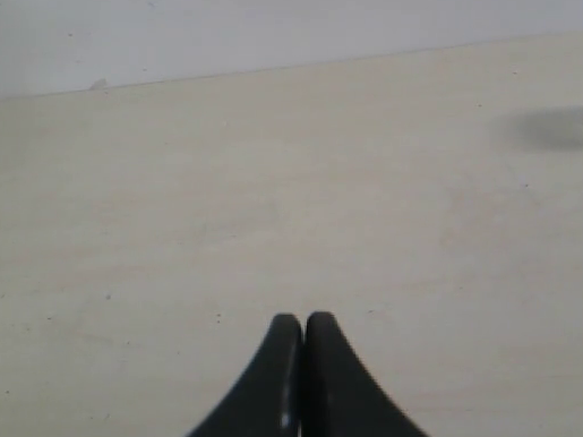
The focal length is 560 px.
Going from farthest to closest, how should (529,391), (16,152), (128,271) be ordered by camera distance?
(16,152) > (128,271) > (529,391)

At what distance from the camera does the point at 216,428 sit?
7.5 cm

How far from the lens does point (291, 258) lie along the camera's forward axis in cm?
40.0

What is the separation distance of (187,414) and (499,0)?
58.5 cm

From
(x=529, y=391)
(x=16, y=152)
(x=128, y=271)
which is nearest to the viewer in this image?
(x=529, y=391)

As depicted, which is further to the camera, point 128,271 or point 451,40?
point 451,40

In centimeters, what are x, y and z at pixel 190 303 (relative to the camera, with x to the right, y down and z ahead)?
(-6.7, 5.7, 37.4)

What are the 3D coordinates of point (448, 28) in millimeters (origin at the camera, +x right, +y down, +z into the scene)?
(191, -231, 671)

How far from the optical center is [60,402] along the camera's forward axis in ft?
1.06

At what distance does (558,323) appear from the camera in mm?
327

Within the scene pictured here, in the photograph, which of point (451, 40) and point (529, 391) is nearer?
point (529, 391)

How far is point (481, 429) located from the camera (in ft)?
0.91

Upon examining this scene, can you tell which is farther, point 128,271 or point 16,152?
point 16,152

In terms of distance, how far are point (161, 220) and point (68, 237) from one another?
73mm

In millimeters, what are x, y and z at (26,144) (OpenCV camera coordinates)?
(-279, -78, 599)

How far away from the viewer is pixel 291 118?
586 mm

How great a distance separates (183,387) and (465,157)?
12.12 inches

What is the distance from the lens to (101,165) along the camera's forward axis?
1.780 feet

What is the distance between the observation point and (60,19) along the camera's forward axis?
65.3 centimetres

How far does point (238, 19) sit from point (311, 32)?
0.09 metres

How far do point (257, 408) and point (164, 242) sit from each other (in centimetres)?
36.4

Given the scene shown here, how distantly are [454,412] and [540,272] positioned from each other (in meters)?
0.13

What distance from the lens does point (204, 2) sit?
64.2 centimetres
